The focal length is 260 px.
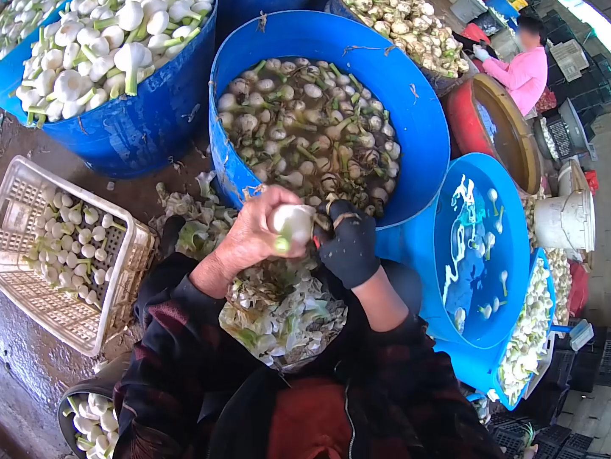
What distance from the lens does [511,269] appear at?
769 millimetres

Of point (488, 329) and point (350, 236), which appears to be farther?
point (488, 329)

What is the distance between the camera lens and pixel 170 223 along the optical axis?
730mm

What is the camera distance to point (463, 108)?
2.496ft

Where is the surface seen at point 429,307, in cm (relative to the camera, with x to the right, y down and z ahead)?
(30.3, 18.9, 56.6)

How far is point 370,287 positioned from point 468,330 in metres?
0.572

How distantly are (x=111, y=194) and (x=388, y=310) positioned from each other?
34.94 inches

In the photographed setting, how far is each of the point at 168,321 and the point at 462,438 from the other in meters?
0.360

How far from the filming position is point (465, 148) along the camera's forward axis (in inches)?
31.30

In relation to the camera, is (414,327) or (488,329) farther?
(488,329)

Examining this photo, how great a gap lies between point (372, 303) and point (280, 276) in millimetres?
325

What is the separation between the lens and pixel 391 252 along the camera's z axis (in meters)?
0.662

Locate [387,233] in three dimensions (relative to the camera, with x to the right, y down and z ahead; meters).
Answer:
(0.224, 0.010, 0.695)

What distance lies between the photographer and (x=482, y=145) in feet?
2.402

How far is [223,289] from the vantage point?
311mm

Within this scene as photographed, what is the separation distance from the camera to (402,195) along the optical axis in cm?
70.6

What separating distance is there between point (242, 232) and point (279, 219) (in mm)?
46

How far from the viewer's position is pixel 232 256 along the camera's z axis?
301 mm

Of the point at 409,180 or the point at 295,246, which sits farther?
the point at 409,180

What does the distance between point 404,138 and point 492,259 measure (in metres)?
0.505

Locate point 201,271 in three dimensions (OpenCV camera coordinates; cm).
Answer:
(-12.7, 5.0, 29.9)
